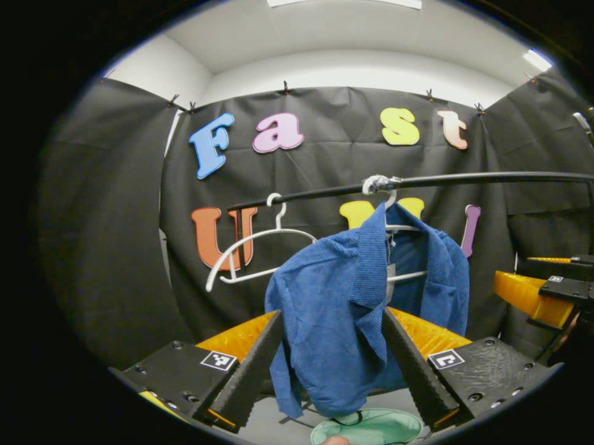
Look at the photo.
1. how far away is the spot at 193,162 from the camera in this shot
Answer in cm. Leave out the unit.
77.1
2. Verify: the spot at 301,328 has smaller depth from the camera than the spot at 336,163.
yep
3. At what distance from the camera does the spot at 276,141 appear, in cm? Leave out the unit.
74.6
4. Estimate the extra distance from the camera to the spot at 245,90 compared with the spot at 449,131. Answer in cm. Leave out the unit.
20.6
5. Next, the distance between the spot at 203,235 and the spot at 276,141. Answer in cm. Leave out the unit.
51.9
